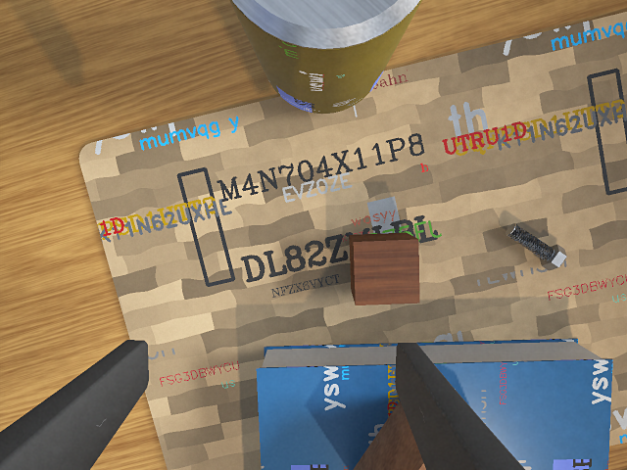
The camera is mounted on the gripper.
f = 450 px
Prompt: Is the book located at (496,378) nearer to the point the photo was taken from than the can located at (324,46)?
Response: no

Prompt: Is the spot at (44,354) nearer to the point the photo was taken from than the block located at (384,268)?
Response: no

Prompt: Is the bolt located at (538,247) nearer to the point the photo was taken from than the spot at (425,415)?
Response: no

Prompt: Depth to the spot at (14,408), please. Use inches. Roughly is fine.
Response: Approximately 11 in.

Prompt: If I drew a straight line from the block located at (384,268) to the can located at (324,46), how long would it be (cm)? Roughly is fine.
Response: Close to 12 cm.

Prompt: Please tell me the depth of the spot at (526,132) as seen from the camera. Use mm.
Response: Somewhere near 243 mm.

